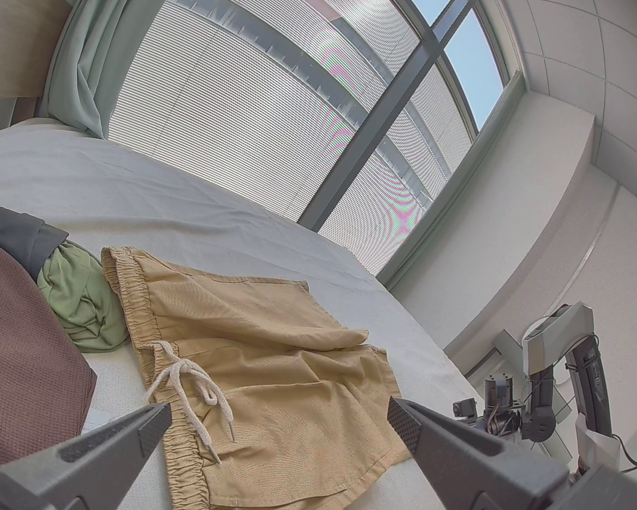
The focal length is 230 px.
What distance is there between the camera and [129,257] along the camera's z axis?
0.701 ft

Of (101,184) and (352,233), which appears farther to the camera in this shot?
(352,233)

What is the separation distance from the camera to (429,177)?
1.868 m

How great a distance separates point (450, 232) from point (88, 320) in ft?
7.643

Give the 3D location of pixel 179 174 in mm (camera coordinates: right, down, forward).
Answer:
(-563, -358, 851)

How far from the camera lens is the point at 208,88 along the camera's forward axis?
2.896 ft

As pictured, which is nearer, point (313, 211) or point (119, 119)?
point (119, 119)

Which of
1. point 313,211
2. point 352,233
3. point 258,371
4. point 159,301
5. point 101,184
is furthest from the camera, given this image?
point 352,233

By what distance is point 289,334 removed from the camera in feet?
0.982

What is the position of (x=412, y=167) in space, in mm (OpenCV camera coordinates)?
(726, -668, 1732)

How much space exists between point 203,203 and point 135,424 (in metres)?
0.755

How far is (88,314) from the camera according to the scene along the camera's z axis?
0.151 metres

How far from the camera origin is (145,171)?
0.637 meters

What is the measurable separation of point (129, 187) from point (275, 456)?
64.5cm

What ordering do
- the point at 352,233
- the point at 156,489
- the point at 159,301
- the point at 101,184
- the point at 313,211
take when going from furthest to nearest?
the point at 352,233
the point at 313,211
the point at 101,184
the point at 159,301
the point at 156,489

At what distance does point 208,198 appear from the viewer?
0.781 m

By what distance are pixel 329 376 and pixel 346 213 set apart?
1433mm

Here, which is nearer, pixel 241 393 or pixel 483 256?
pixel 241 393

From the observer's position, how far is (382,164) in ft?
5.229

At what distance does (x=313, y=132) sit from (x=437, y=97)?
1048 mm

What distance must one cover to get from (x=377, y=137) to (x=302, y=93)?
530 mm

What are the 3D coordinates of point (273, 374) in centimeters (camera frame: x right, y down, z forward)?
(-5.1, 14.5, 25.5)

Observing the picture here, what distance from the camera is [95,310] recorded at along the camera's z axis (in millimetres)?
159
